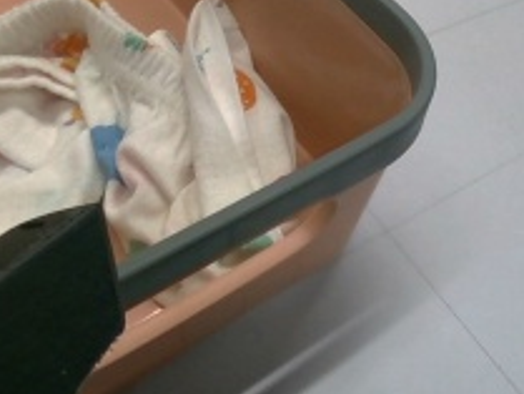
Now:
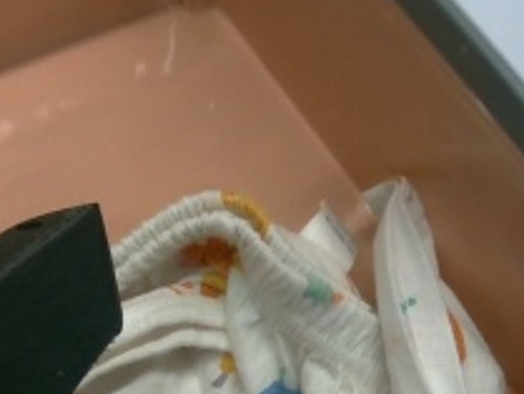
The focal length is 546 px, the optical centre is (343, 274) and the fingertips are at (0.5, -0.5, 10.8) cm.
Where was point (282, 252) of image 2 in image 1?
[111, 16]
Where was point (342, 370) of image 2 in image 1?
[158, 104]
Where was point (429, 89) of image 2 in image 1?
out of view
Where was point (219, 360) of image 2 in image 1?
[71, 109]
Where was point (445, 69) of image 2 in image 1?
out of view
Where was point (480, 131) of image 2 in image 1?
out of view
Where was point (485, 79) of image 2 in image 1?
out of view
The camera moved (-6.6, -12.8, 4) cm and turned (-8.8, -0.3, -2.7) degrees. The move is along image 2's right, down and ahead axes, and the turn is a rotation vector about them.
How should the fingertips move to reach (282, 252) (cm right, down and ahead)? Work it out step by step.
In image 1: (111, 16)
Lens distortion: small
Corrected for the turn = (111, 16) rotated by (8.8, 0.3, 2.7) degrees = (109, -107)
Parallax in y = -107 - 252 = -359 px
Pixels from centre = -107 - 274 = -381 px
Depth = (focal length × move down - pixels from centre × move ahead) / parallax = (546 × (-12.8) - (-381) × 4) / (-359) = (-6988.8 - (-1524)) / (-359) = -5464.8 / (-359) = 15.2 cm
Right of the camera = (x - centre x) × depth / focal length = (282 - 343) × 15.2 / 546 = -1.7 cm
Down from the camera = (y - centre y) × depth / focal length = (252 - 274) × 15.2 / 546 = -0.6 cm
From the fingertips = (right, down, depth) - fingertips = (-1.7, -0.6, 15.2) - (0.5, -0.5, 10.8) = (-2.2, -0.1, 4.4) cm
Between the fingers? no
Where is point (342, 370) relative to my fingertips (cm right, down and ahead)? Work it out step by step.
In image 1: (158, 104)
Lens distortion: small
Corrected for the turn = (158, 104) rotated by (8.8, 0.3, 2.7) degrees = (160, -2)
Parallax in y = -2 - 370 = -372 px
Pixels from centre = -2 - 274 = -276 px
Depth = (focal length × move down - pixels from centre × move ahead) / parallax = (546 × (-12.8) - (-276) × 4) / (-372) = (-6988.8 - (-1104)) / (-372) = -5884.8 / (-372) = 15.8 cm
Right of the camera = (x - centre x) × depth / focal length = (342 - 343) × 15.8 / 546 = 0.0 cm
Down from the camera = (y - centre y) × depth / focal length = (370 - 274) × 15.8 / 546 = 2.8 cm
From the fingertips = (right, down, depth) - fingertips = (0.0, 2.8, 15.8) - (0.5, -0.5, 10.8) = (-0.5, 3.3, 5.0) cm
Between the fingers? no
